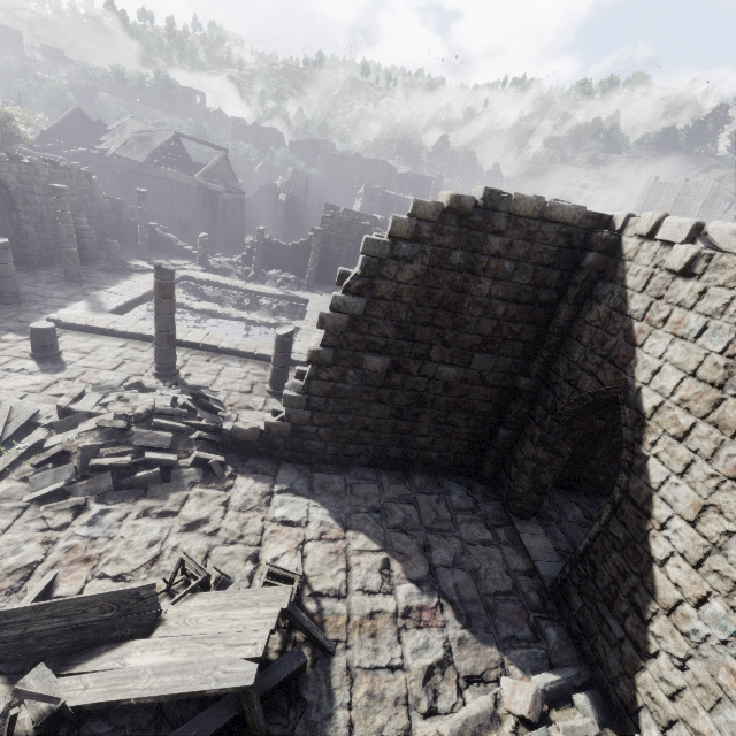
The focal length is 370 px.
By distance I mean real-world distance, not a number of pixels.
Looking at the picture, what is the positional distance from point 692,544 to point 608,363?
3.00 meters

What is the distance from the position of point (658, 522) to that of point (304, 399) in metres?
6.71

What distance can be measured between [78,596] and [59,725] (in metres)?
1.33

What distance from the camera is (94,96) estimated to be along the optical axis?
6819 centimetres

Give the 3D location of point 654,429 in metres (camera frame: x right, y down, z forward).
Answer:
(4.36, 0.94, 5.60)

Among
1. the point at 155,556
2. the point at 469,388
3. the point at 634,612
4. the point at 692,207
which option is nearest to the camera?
the point at 634,612

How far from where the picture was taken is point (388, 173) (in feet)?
201

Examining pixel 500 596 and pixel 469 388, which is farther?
pixel 469 388

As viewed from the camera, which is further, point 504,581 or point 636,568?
point 504,581

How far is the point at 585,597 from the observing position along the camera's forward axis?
6422 millimetres

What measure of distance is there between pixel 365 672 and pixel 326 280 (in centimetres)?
2426

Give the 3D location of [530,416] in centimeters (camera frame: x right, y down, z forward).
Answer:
(382, 115, 865)

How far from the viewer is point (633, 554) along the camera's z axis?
5.70 m

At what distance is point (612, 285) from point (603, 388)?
198cm

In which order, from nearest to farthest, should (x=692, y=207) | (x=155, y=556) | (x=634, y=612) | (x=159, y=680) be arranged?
(x=159, y=680)
(x=634, y=612)
(x=155, y=556)
(x=692, y=207)

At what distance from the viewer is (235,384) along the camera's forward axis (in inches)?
468

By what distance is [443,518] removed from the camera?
8.53 meters

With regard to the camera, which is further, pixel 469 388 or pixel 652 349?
pixel 469 388

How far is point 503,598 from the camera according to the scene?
7.00 metres

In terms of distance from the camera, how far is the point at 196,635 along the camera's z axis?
4.91 meters

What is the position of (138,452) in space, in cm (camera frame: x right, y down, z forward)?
(-491, 181, 787)

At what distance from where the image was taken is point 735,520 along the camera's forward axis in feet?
14.5

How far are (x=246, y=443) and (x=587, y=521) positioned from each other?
29.0 feet
